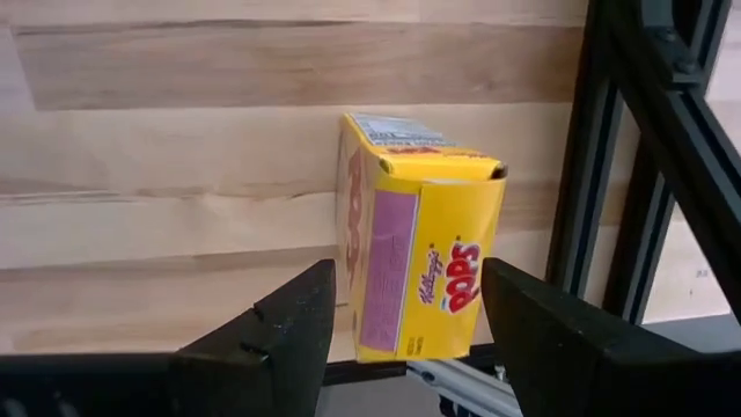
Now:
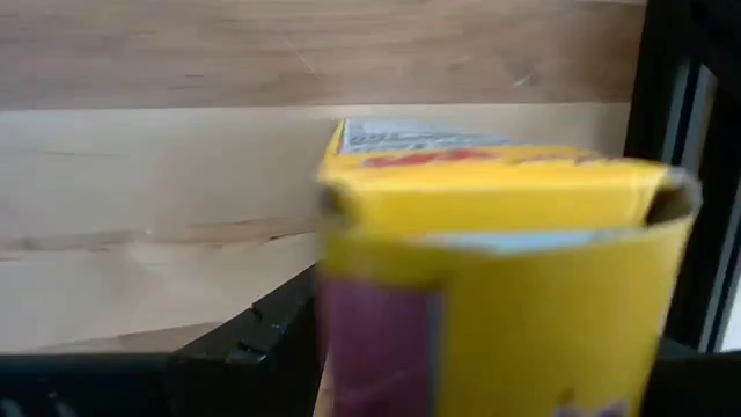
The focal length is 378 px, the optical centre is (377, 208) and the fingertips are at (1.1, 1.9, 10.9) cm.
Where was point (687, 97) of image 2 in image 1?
[608, 102]
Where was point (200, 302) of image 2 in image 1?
[248, 237]
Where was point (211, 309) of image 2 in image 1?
[255, 242]
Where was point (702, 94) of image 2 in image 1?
[620, 101]
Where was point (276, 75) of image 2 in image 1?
[299, 85]
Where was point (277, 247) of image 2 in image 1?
[299, 201]
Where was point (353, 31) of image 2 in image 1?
[353, 54]
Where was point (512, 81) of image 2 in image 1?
[471, 87]
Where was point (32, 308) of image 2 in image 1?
[144, 233]
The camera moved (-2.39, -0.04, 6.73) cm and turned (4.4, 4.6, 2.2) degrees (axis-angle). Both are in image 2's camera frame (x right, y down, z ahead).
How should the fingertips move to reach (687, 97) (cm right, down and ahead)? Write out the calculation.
In image 1: (608, 102)
Lens distortion: small
Corrected for the turn = (608, 102) rotated by (-4.4, -4.6, -2.2) degrees = (561, 129)
Parallax in x = 561 - 687 = -126 px
Pixels from centre = 561 - 377 = 184 px
Depth = (focal length · move right - pixels from centre · move ahead) / parallax = (378 · (-2.39) - 184 · 6.73) / (-126) = (-903.42 - 1238.32) / (-126) = -2141.74 / (-126) = 17.0 cm
Right of the camera ≈ 14.1 cm
Down from the camera ≈ -5.1 cm
Offset = (right, down, depth) - fingertips = (14.1, -5.1, 17.0) - (1.1, 1.9, 10.9) = (13.0, -7.0, 6.1) cm
If I closed now, would that point be between the fingertips? no
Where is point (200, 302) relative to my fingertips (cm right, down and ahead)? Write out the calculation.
In image 1: (248, 237)
Lens distortion: small
Corrected for the turn = (248, 237) rotated by (-4.4, -4.6, -2.2) degrees = (213, 274)
Parallax in y = 274 - 302 = -28 px
Pixels from centre = 274 - 208 = 66 px
Depth = (focal length · move down - pixels from centre · move ahead) / parallax = (378 · (-0.04) - 66 · 6.73) / (-28) = (-15.12 - 444.18) / (-28) = -459.3 / (-28) = 16.4 cm
Right of the camera = (x - centre x) · depth / focal length = (200 - 377) · 16.4 / 378 = -7.7 cm
Down from the camera = (y - centre y) · depth / focal length = (302 - 208) · 16.4 / 378 = 4.1 cm
Offset = (right, down, depth) - fingertips = (-7.7, 4.1, 16.4) - (1.1, 1.9, 10.9) = (-8.8, 2.2, 5.5) cm
If I closed now, would that point be between the fingertips? no
